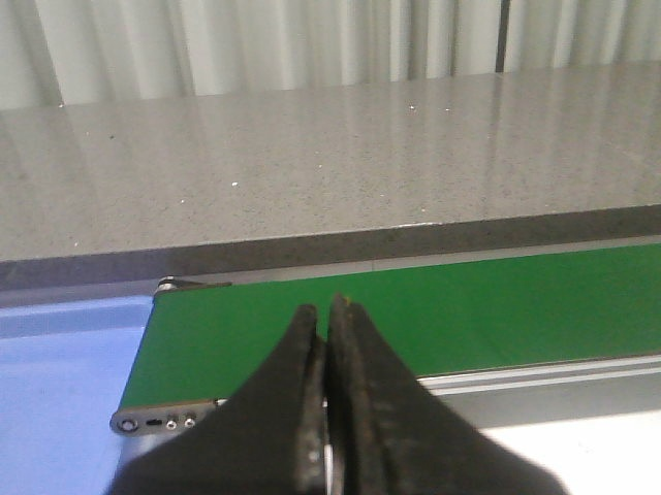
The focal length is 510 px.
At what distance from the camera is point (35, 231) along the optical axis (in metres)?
0.599

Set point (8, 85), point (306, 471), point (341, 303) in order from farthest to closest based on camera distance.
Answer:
1. point (8, 85)
2. point (341, 303)
3. point (306, 471)

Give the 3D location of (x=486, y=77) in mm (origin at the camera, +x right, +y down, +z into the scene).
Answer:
(344, -325, 1128)

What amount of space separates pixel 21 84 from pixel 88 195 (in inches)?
23.11

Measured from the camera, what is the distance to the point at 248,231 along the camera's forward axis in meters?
0.573

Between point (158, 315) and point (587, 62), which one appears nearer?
point (158, 315)

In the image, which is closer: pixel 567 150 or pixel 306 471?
pixel 306 471

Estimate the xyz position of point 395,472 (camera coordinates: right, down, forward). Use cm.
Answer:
(0.8, 3.0, 6.1)

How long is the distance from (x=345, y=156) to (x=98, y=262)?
0.370 m

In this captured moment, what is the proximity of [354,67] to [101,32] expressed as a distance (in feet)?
1.769

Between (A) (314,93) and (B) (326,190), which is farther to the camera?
(A) (314,93)

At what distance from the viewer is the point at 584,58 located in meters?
1.201

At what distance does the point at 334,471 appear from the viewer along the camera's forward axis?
0.326 feet

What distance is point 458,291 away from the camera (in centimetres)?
49.5

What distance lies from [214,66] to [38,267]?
681 mm

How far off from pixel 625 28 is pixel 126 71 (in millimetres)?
1139

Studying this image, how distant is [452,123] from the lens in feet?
2.836

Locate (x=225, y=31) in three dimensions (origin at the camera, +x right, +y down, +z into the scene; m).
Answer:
(-0.227, -0.416, 1.095)

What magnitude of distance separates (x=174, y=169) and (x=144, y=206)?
118 millimetres

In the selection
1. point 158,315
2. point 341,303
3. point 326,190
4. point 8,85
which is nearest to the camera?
point 341,303

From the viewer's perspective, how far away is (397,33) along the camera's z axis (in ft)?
3.620

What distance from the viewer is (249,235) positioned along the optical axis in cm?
56.3

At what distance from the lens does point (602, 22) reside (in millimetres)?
1164
